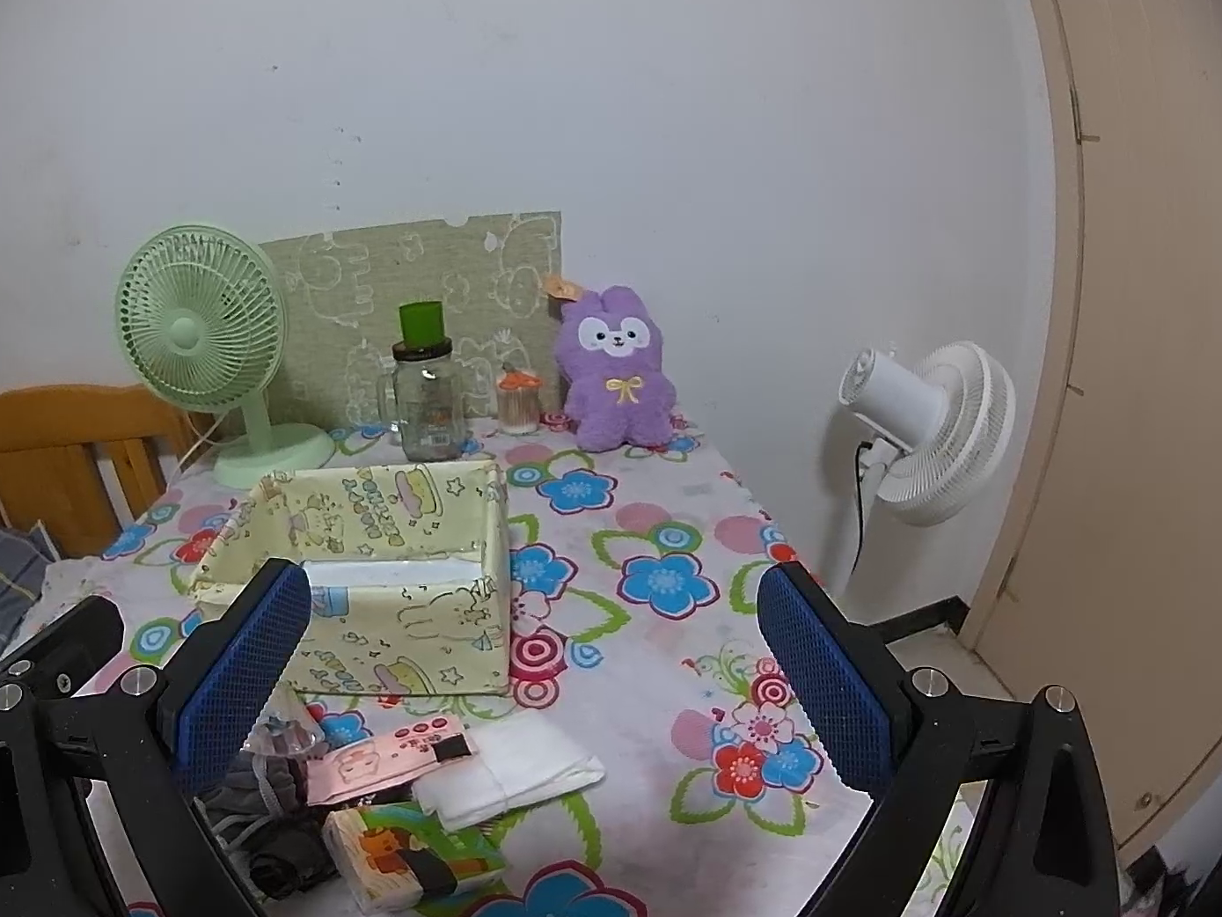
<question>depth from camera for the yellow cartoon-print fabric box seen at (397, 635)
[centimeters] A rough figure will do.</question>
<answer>The camera is 29 cm from the yellow cartoon-print fabric box seen at (397, 635).</answer>
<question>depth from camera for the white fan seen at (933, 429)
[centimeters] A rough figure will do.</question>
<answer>The camera is 62 cm from the white fan seen at (933, 429).</answer>
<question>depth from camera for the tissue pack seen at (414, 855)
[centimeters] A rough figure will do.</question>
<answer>The camera is 17 cm from the tissue pack seen at (414, 855).</answer>
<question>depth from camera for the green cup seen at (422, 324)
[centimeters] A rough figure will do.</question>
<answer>The camera is 60 cm from the green cup seen at (422, 324).</answer>
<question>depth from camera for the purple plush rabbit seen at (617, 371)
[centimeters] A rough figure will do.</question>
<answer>The camera is 64 cm from the purple plush rabbit seen at (617, 371).</answer>
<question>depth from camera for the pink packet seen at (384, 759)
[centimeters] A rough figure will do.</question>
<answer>The camera is 23 cm from the pink packet seen at (384, 759).</answer>
